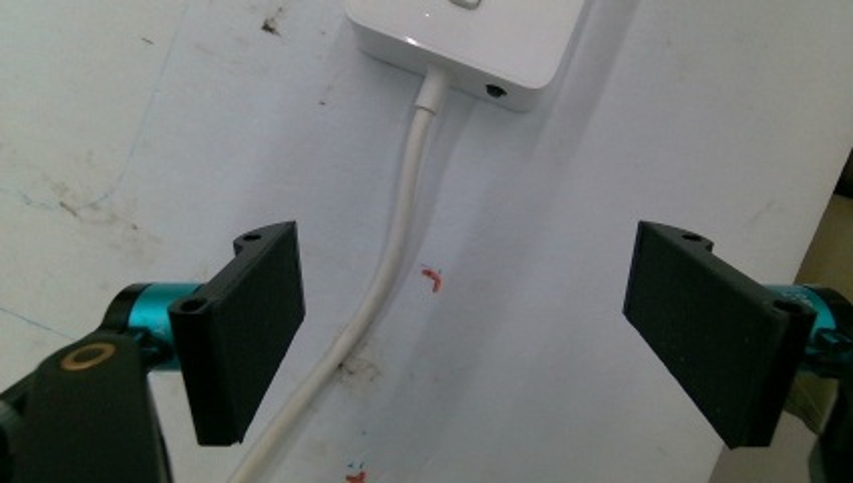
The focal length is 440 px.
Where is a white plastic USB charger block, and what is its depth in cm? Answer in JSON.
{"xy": [499, 41], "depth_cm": 16.3}
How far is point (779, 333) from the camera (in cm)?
6.5
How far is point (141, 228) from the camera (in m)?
0.199
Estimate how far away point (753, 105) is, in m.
0.186
